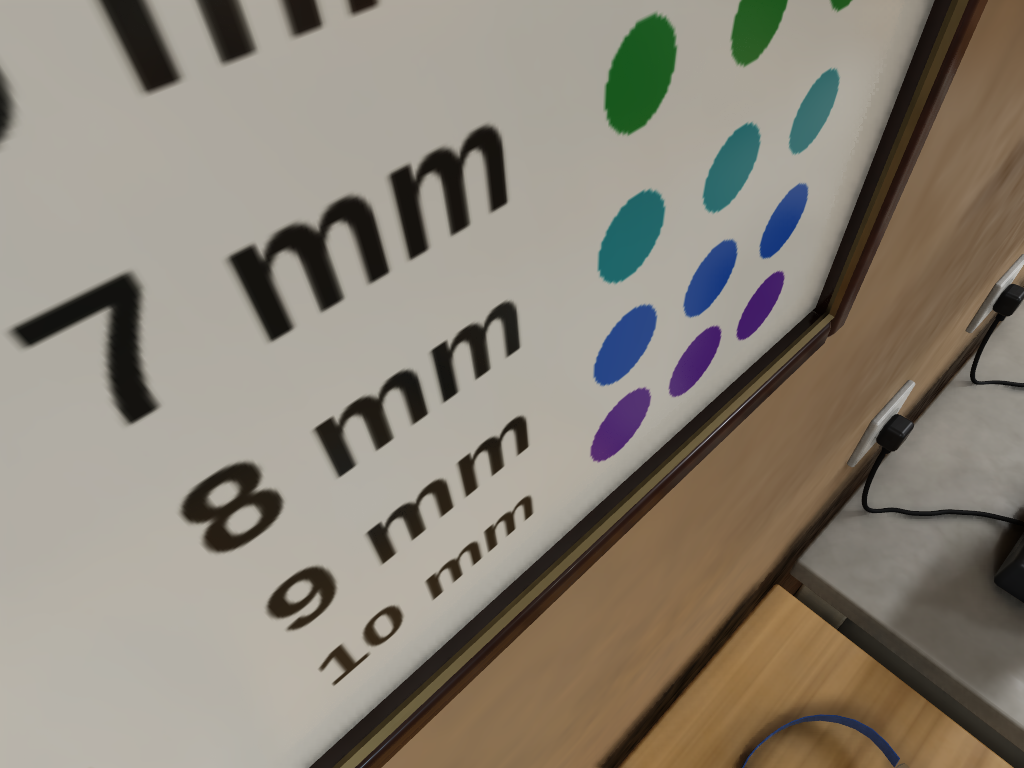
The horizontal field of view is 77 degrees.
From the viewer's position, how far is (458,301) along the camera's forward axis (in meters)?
0.110

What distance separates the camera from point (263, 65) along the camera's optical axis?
2.66 inches

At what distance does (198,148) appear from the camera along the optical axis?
0.068m

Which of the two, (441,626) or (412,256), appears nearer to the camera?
(412,256)

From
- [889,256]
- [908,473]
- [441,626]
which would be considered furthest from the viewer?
[908,473]

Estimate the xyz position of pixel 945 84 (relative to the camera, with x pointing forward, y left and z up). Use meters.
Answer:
(0.194, -0.129, 0.089)

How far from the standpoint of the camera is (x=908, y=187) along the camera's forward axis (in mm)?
295

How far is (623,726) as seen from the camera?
2.126 feet

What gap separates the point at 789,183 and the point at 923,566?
0.779 metres

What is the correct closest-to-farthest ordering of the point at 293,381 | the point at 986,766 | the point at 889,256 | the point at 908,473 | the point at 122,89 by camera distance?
the point at 122,89
the point at 293,381
the point at 889,256
the point at 986,766
the point at 908,473

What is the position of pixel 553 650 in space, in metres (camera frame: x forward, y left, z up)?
(0.307, -0.020, -0.126)

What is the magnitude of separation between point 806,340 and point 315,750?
0.218 metres

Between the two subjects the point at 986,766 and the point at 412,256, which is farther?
the point at 986,766

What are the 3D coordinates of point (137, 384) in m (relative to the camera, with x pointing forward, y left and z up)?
(0.077, 0.045, 0.000)

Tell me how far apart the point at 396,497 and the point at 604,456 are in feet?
0.271

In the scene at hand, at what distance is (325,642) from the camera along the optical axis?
141mm

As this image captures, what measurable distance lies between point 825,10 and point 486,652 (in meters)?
0.182

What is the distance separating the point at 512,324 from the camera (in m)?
0.124

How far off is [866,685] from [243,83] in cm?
83.0

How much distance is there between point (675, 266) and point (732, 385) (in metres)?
0.099

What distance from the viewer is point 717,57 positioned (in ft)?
0.403

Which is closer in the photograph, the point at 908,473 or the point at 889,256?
the point at 889,256

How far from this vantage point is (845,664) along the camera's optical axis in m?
0.712
